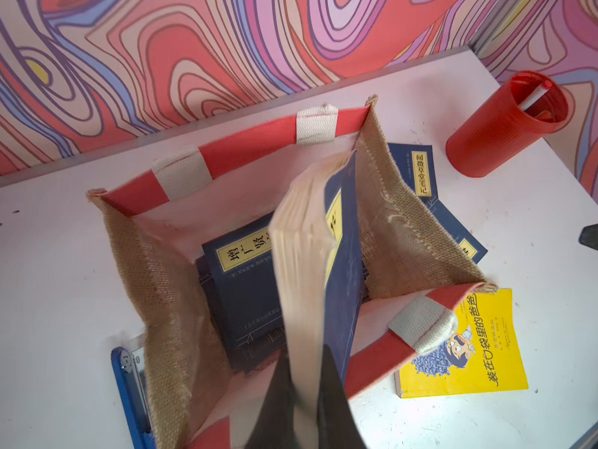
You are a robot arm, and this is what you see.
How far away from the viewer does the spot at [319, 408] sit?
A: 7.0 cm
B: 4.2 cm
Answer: A
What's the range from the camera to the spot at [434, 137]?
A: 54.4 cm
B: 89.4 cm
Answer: A
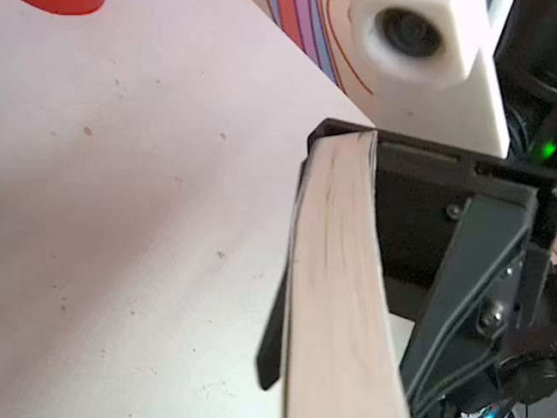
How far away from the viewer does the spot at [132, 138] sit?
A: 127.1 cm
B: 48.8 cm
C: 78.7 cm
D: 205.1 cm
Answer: B
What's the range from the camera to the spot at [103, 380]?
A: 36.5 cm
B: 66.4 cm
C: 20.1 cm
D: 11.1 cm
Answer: A
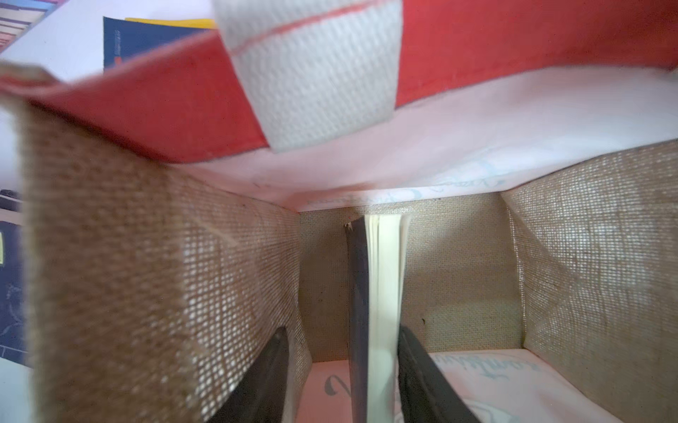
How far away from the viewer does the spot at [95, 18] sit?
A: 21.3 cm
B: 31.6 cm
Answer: B
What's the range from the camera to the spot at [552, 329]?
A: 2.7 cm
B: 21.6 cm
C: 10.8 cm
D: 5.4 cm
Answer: B
